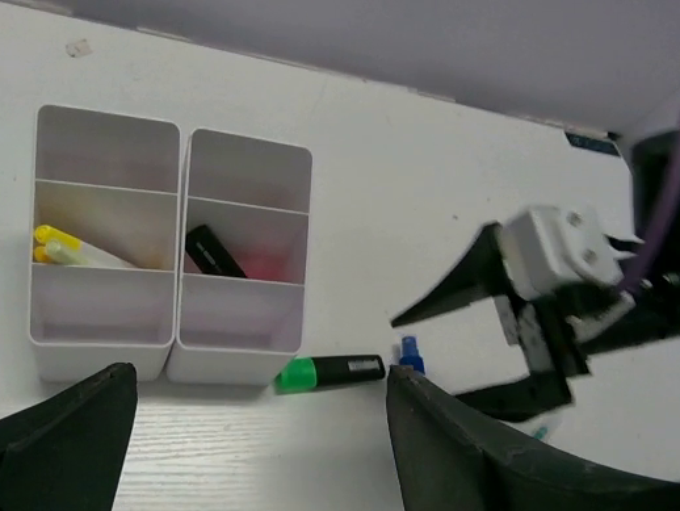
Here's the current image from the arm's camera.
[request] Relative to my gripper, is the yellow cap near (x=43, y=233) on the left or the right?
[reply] Left.
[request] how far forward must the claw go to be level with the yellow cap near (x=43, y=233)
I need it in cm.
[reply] 16.9cm.
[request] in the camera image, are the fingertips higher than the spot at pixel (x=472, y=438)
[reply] Yes.
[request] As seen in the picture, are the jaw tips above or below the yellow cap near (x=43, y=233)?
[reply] Below.
